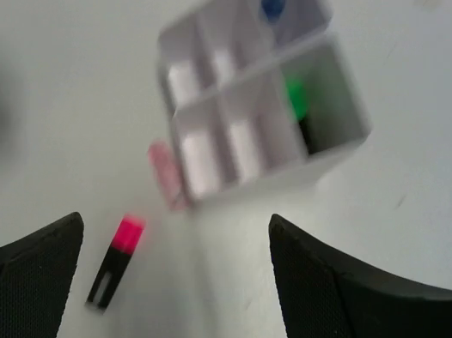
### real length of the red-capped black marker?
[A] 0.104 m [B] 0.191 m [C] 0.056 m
[A]

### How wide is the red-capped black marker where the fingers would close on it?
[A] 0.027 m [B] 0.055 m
[A]

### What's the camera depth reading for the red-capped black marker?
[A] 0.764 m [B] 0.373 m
[B]

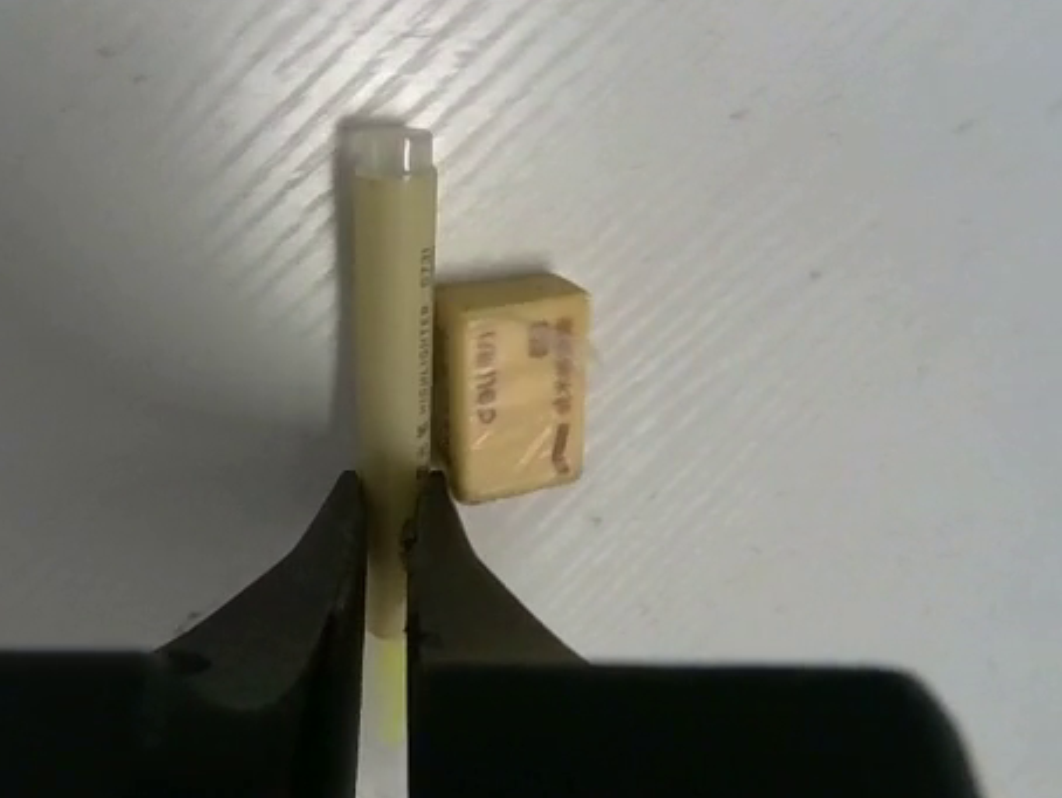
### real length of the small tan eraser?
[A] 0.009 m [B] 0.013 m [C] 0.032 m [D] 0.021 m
[C]

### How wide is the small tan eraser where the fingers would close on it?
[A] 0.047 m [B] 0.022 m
[B]

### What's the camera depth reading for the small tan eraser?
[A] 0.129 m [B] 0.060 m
[A]

